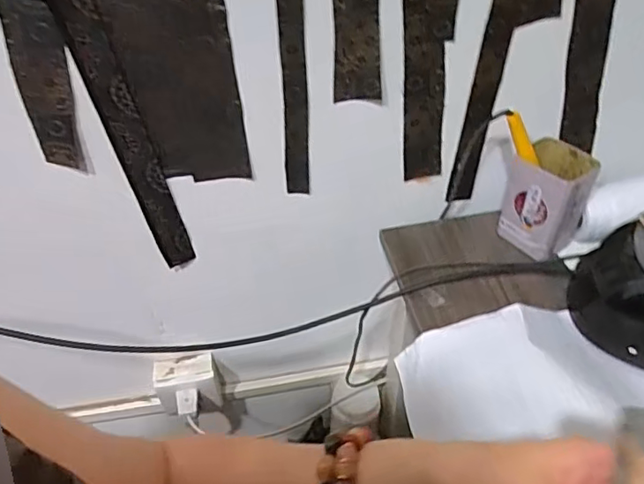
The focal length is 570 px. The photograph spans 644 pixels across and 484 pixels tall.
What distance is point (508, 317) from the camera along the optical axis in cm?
55.5

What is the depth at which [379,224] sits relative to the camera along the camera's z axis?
27.42 inches

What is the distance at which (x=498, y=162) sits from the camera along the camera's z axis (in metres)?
0.684

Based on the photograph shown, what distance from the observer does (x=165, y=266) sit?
2.319 ft

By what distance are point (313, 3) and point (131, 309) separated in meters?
0.454

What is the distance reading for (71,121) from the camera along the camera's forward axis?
22.19 inches

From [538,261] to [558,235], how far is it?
1.48 inches

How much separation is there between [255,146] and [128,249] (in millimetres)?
210

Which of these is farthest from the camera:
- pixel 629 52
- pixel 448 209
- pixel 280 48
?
pixel 448 209

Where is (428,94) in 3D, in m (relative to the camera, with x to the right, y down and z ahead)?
(0.114, -0.157, 0.607)

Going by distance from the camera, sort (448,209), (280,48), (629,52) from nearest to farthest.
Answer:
(280,48) < (629,52) < (448,209)

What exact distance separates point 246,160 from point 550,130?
0.350 m

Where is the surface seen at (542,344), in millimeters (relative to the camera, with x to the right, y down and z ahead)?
(206, 96, 532)

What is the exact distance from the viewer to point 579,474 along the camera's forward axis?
29.6 cm

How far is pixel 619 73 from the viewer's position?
0.625 m

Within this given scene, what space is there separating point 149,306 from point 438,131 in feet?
1.404

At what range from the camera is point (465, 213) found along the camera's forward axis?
722 millimetres

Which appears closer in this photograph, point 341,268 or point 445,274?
point 445,274

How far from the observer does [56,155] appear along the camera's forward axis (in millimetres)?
585

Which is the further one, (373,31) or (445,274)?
(445,274)

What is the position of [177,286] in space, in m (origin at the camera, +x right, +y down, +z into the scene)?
(-0.185, 0.057, 0.729)

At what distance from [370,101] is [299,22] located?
0.383ft

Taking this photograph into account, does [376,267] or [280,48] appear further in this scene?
[376,267]
